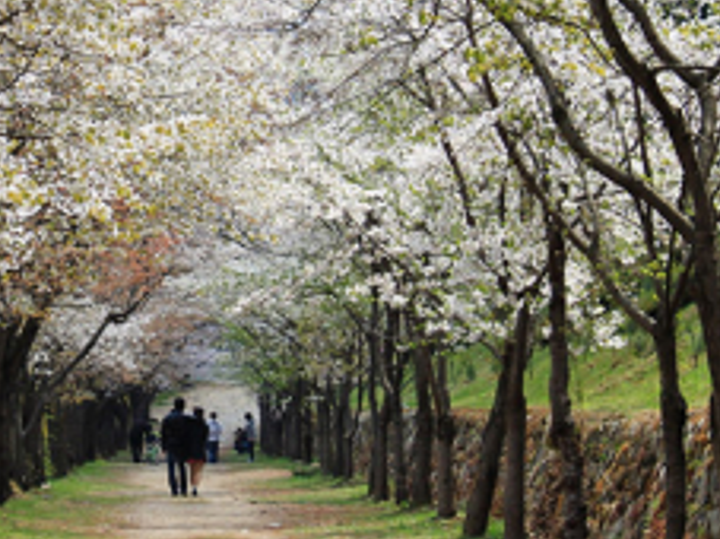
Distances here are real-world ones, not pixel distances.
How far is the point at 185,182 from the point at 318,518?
12.0 m

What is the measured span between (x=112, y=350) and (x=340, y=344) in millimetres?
7584

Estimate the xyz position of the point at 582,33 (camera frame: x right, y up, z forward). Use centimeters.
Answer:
(167, 180, 1321)

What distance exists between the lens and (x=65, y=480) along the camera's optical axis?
48129 mm

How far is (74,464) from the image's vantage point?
58.9 m

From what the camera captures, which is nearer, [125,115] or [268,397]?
[125,115]

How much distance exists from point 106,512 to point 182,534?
21.5 ft

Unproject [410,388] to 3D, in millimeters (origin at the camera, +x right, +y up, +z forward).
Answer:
(1387, -3328, 49036)

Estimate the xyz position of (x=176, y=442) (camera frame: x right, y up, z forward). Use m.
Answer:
(-3.88, -3.64, 36.29)

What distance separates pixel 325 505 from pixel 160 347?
1637 centimetres

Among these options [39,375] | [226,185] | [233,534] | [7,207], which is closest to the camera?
[7,207]

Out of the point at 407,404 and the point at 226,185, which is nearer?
the point at 226,185

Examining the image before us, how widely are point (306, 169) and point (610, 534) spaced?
6958 mm

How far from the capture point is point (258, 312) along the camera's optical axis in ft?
128

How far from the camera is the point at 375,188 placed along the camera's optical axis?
23.9m

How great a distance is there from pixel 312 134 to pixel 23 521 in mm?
9179

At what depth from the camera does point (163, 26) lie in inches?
692

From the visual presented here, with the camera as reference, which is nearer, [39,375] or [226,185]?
[226,185]

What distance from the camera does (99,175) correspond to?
12.4 meters

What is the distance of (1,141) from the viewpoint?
12155 millimetres

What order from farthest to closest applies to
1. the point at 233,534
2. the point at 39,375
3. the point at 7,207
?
the point at 39,375 → the point at 233,534 → the point at 7,207

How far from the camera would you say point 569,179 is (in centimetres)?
1793

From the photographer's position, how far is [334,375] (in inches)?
1767
